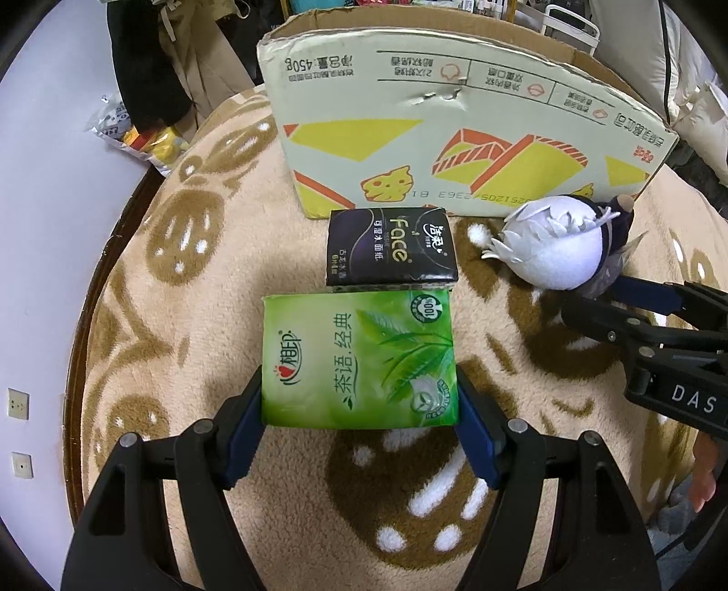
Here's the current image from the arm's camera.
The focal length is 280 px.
**Question:** Check whether the camera can see a printed cardboard box.
**Answer:** Yes.

**Question:** Point to a snack bag. Answer "unknown" if you can't see it.
**Answer:** (141, 141)

